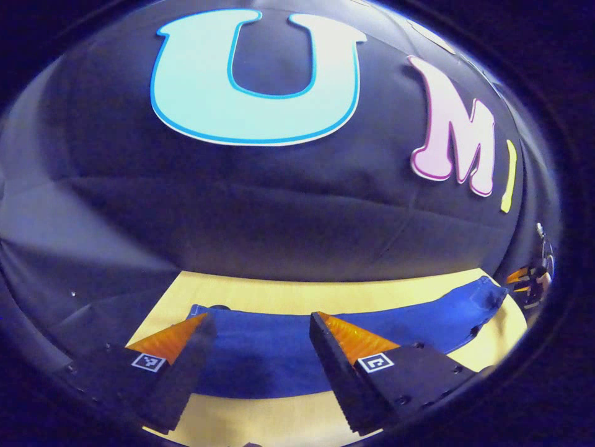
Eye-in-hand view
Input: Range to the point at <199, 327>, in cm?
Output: About 10.5 centimetres from the camera.
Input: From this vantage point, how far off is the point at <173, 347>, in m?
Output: It's roughly 0.073 metres from the lens.
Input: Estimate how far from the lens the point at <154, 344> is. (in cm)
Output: Estimated at 6.9 centimetres.
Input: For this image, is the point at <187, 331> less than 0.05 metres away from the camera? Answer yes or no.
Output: No.
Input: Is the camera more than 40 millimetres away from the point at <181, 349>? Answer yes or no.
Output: Yes.
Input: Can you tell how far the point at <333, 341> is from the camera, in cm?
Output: The point at <333, 341> sits about 10.3 centimetres away.
